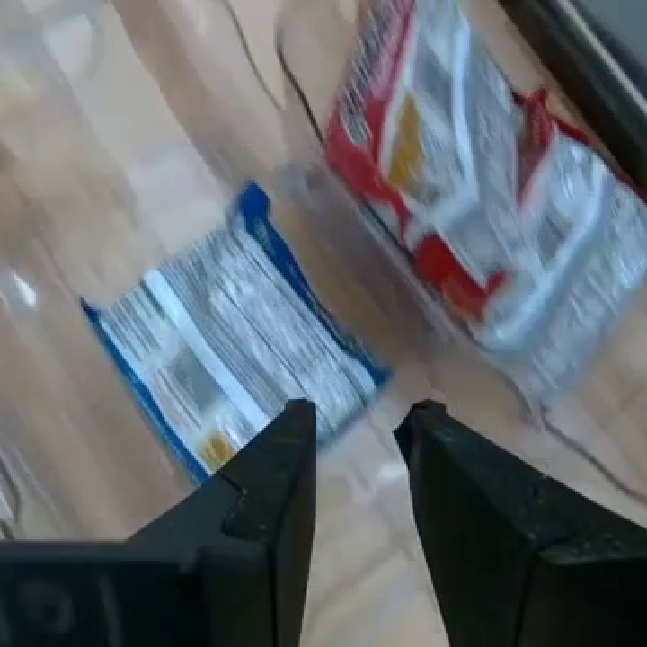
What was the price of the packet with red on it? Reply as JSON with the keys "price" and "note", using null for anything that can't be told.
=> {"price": null, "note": "The price can't be told from the photo."}
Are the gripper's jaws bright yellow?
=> No, they're black.
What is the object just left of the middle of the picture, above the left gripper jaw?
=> It is a silvery packet with blue edges and printed text.
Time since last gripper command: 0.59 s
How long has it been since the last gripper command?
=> It has been 0.59 s since the last gripper command.
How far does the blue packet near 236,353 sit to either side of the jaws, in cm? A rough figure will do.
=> 5 to the left
